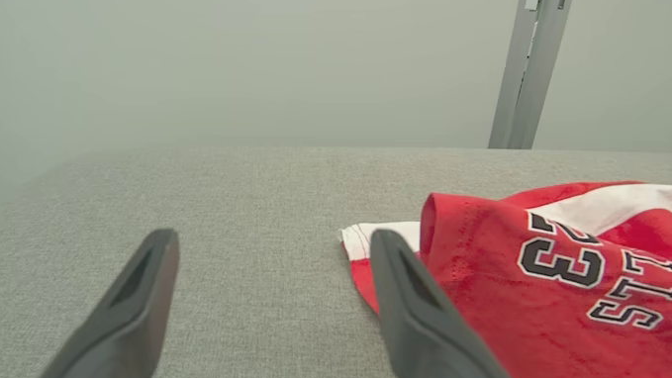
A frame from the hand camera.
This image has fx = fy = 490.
What distance separates the surface at (252,18) from the camera (metres)? A rough figure will do.
The depth is 0.74 metres.

Distance of the garment at pixel (648,323) from the lens (metres)? A rough figure will do.
The garment at pixel (648,323) sits about 0.21 metres away.

Need to know how much deeper the surface at (559,41) is than the surface at (193,328). Measure in metres. A rough figure will do.
Something like 0.53 metres.

What's the 3D distance the surface at (205,143) to the garment at pixel (648,323) (metres)? A rough figure will do.
Estimated: 0.72 metres.

Which one's nearer, the surface at (166,11) or the surface at (206,190)?
Should be the surface at (206,190).

Can you tell how far the surface at (205,143) is from the camera (metres)? A rough figure will do.
Estimated at 0.82 metres.

